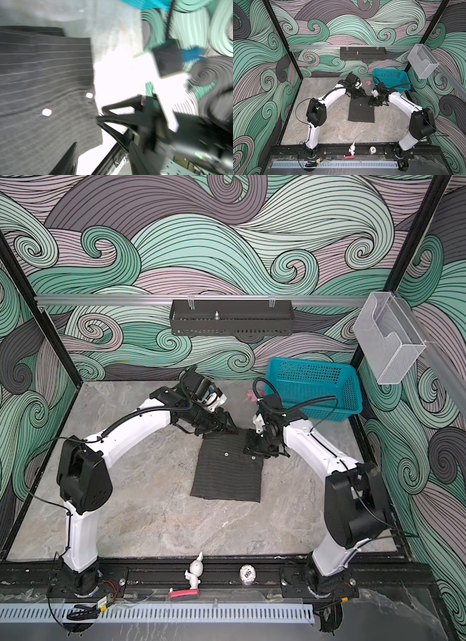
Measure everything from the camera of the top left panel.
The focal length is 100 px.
Prompt: Up or down, going by the wrist camera, to point the end effector at the shirt located at (26, 76)?
Response: up

Prompt: how far forward along the gripper's axis is the shirt located at (26, 76) relative to the finger tips
Answer in cm.
Response: 8.3 cm

Prompt: In the photo, does the shirt located at (26, 76) appear to the left of the hand? (Y/N)
Response: Y

